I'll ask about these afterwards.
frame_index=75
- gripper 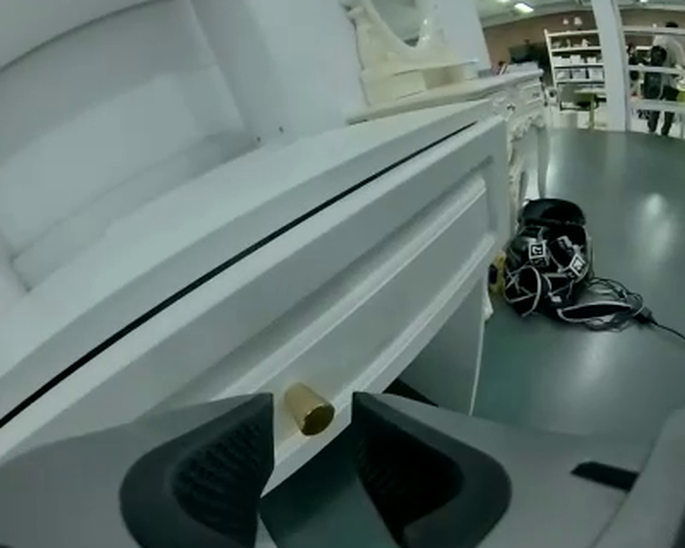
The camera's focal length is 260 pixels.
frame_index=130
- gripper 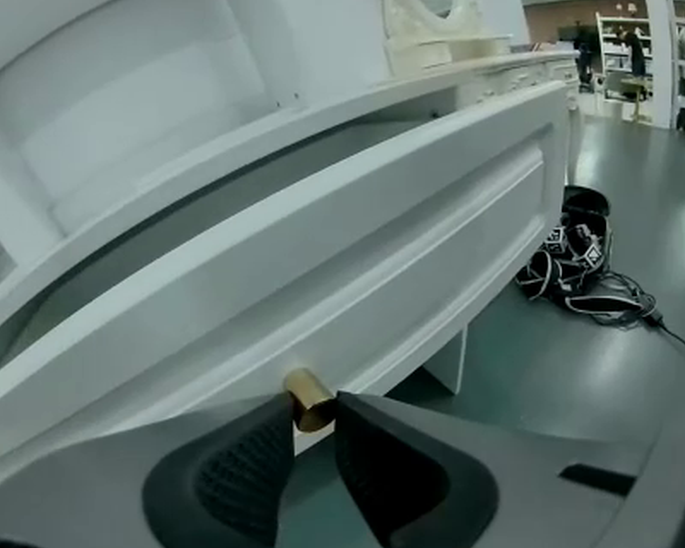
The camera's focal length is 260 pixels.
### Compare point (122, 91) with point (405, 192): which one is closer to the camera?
Point (405, 192).

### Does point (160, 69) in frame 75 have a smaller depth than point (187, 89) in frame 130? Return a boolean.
True

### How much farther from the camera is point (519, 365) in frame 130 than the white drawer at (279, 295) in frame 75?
24.7 inches.

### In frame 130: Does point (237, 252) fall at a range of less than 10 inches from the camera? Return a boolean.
True

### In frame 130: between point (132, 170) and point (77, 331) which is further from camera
Point (132, 170).

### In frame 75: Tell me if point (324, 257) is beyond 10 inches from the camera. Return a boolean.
False

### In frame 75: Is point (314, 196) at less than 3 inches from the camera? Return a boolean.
False

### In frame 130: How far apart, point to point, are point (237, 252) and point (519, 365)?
37.4 inches.

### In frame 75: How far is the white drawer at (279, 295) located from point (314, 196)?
2.1 inches.

